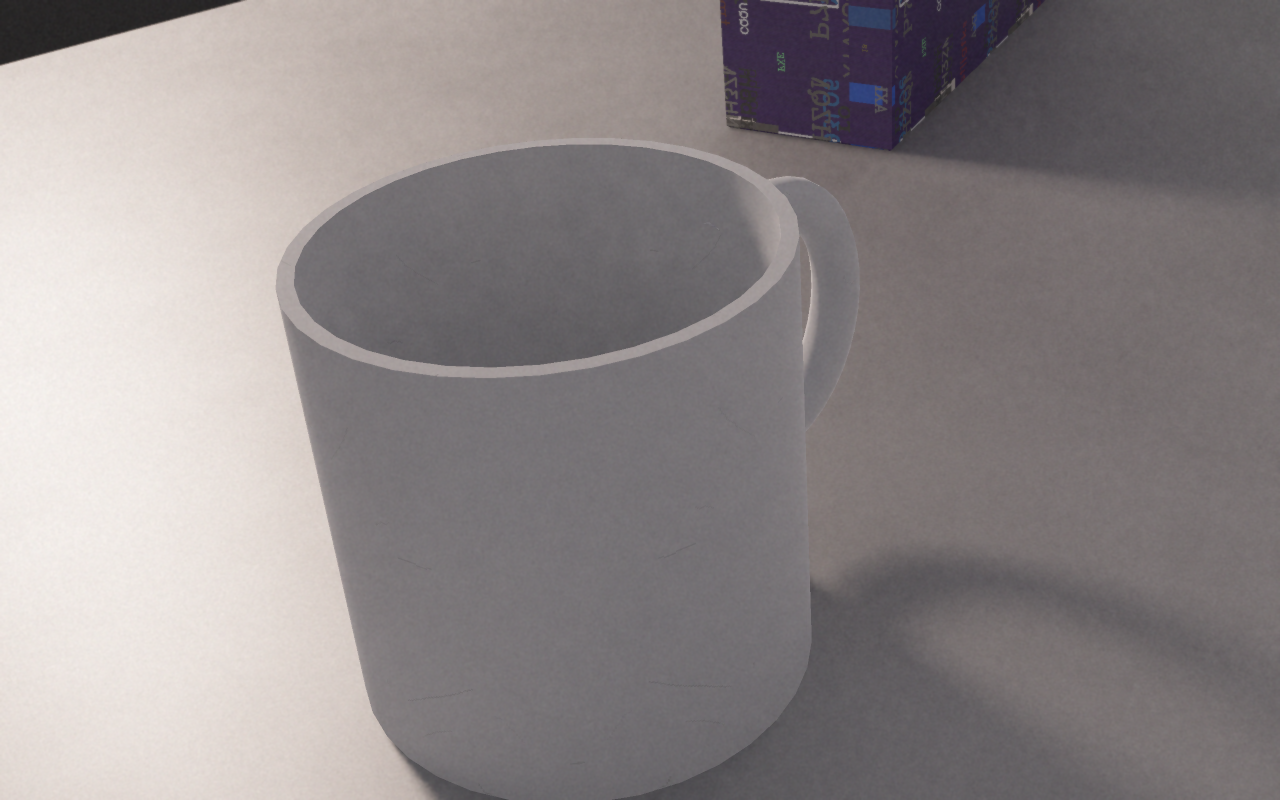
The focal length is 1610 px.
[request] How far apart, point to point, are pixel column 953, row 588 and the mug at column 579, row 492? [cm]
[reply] 11 centimetres
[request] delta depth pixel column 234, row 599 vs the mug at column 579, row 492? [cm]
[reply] 9 centimetres
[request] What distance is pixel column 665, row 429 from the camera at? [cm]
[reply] 24 centimetres
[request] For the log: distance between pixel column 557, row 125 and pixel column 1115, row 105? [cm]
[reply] 18 centimetres
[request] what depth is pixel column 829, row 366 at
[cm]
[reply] 33 centimetres
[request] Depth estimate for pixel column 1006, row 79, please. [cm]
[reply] 54 centimetres
